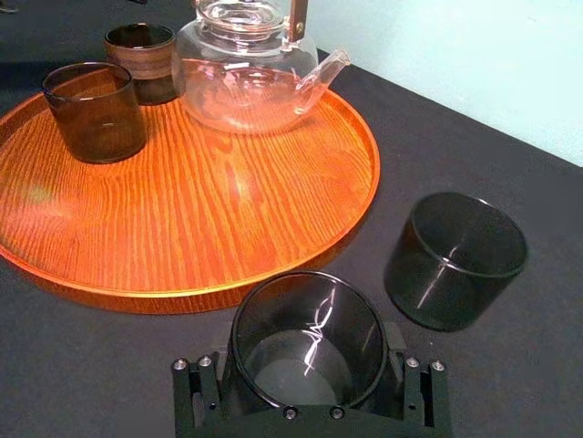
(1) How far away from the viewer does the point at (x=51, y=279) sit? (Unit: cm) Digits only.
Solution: 20.1
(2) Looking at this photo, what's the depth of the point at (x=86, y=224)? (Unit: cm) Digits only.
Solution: 25.3
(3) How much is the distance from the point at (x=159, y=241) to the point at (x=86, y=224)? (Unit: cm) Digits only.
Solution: 5.6
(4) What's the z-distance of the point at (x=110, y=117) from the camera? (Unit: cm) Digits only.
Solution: 27.6
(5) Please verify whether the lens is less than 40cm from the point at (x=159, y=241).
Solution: Yep.
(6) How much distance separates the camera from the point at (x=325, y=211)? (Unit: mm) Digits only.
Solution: 279
